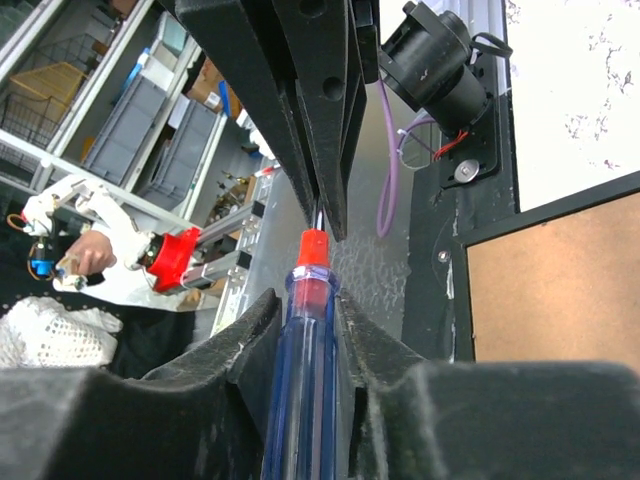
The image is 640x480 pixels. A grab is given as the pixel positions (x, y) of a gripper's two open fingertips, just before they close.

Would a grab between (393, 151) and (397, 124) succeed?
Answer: No

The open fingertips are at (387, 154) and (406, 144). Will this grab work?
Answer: Yes

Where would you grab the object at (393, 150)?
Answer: [[388, 161], [406, 150]]

